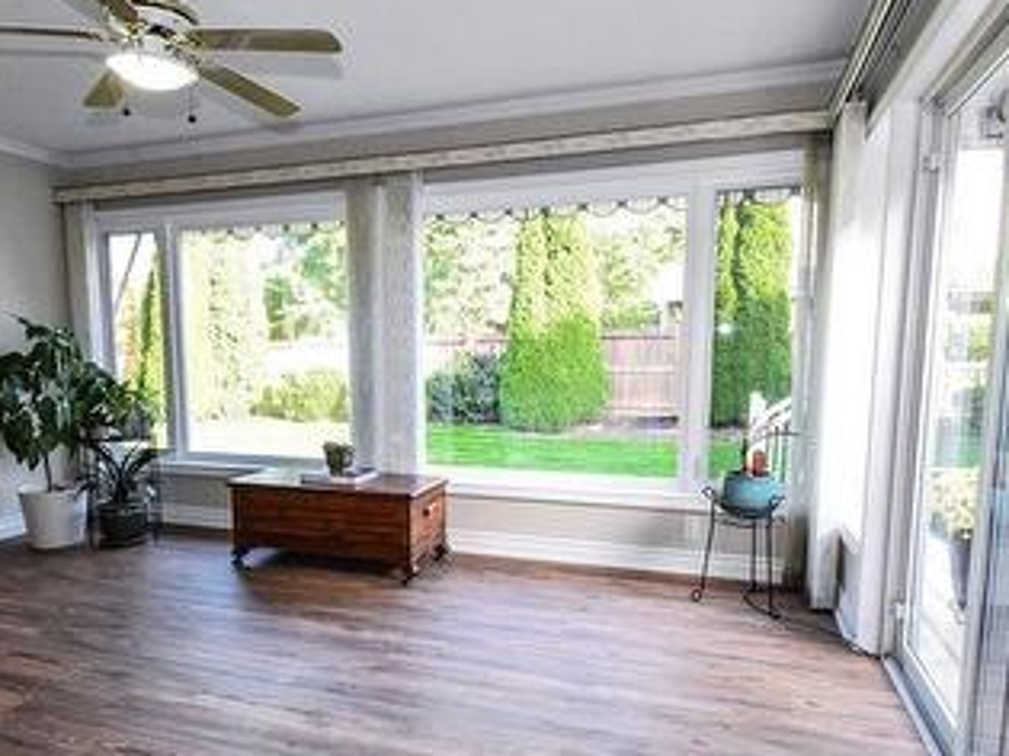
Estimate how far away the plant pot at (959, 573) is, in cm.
229.5
